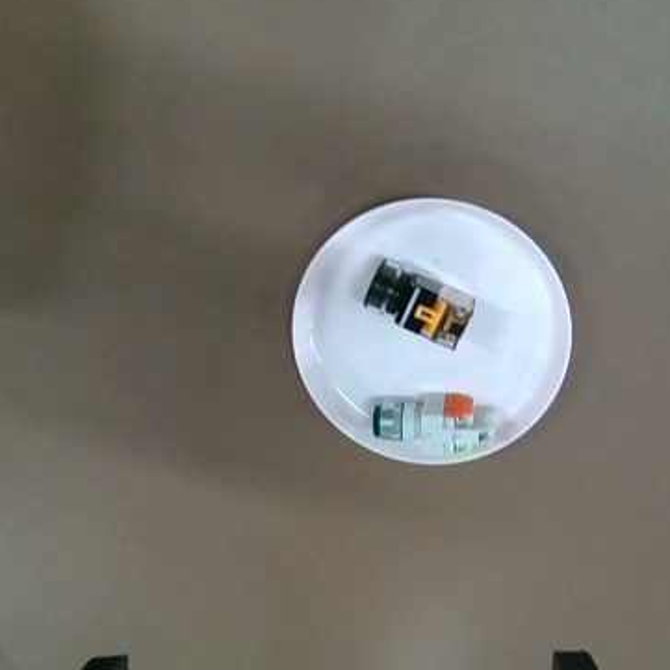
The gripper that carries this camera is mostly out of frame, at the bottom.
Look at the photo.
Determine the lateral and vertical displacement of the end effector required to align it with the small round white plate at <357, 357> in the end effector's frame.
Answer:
Left: 0.8 cm, up: 5.4 cm.
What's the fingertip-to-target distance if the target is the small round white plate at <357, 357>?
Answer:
~34.6 cm.
